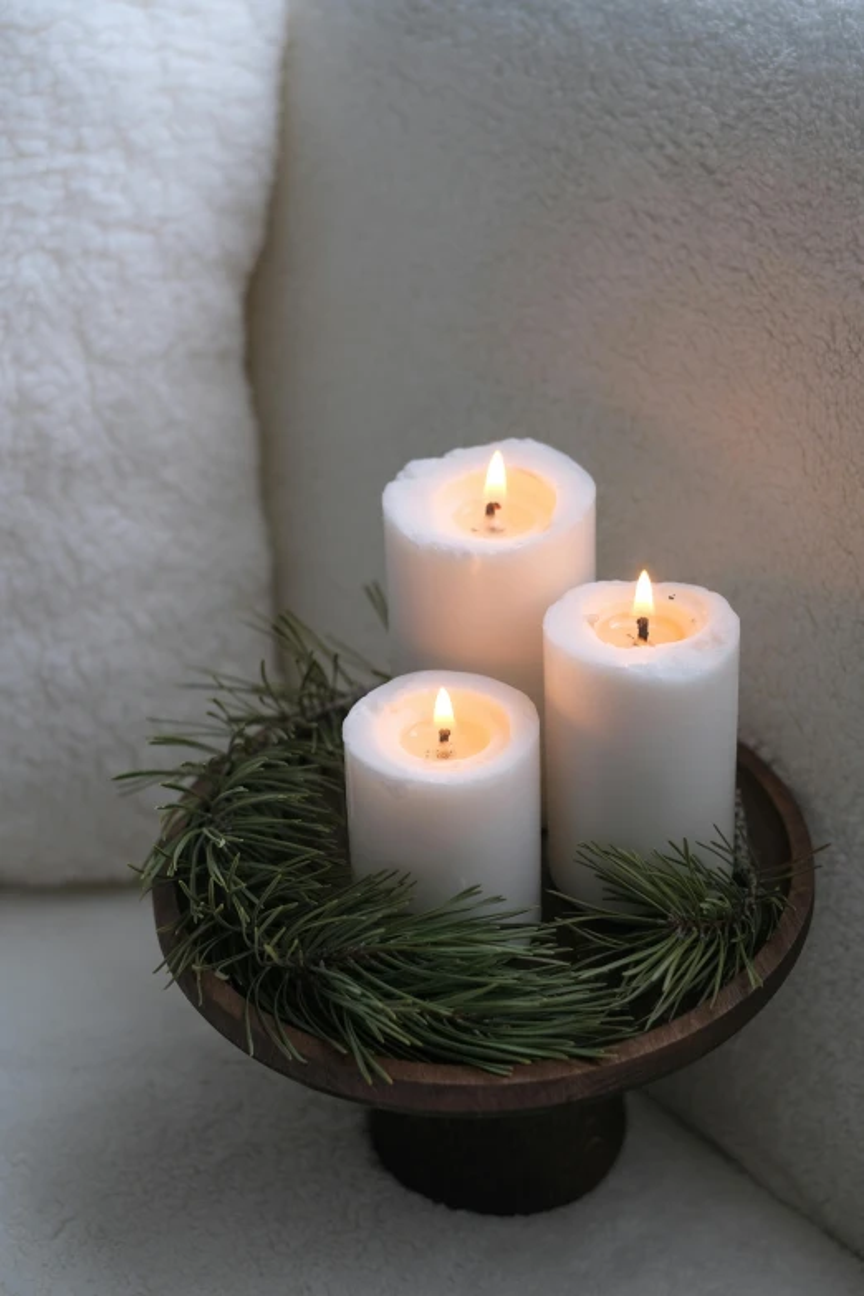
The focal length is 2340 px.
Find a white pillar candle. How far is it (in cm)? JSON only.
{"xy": [636, 722], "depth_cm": 79.1}
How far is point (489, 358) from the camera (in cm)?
98.0
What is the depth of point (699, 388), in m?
0.891
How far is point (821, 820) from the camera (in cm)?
86.4
